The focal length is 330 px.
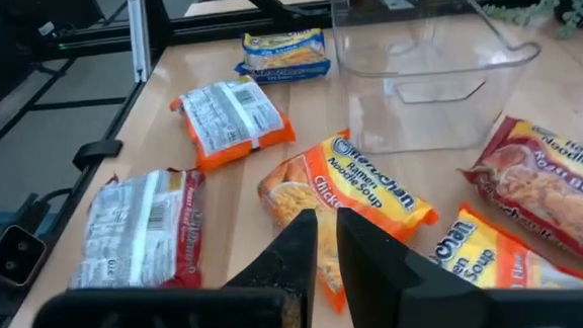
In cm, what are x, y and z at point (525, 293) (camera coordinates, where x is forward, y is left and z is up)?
(3.5, -2.5, -1.4)

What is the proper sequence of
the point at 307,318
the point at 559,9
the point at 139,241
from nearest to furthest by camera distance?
the point at 307,318
the point at 139,241
the point at 559,9

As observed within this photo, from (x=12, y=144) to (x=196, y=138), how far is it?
225.4cm

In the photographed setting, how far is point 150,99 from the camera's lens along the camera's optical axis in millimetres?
478

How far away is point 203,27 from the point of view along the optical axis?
22.91 inches

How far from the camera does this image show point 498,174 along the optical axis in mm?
268

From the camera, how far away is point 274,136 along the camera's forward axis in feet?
1.214

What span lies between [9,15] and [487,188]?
29.88 inches

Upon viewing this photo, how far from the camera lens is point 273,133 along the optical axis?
0.369 metres

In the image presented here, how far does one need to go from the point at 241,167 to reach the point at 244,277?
11.96 inches

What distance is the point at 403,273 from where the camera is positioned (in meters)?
0.063

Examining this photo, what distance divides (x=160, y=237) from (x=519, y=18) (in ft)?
1.878

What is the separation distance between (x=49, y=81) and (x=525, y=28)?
296.9 centimetres

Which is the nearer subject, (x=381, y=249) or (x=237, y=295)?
(x=237, y=295)

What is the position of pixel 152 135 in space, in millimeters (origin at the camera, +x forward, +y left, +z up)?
(422, 179, 37)

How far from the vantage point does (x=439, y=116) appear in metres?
0.304

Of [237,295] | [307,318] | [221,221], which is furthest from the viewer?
[221,221]

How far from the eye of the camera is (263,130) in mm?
364

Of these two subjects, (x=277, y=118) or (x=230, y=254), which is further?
(x=277, y=118)

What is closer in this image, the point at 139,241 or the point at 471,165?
the point at 139,241

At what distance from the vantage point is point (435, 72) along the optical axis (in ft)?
0.843

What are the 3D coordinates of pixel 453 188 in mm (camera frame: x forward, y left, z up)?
(308, -153, -23)

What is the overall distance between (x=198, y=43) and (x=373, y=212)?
1.527ft
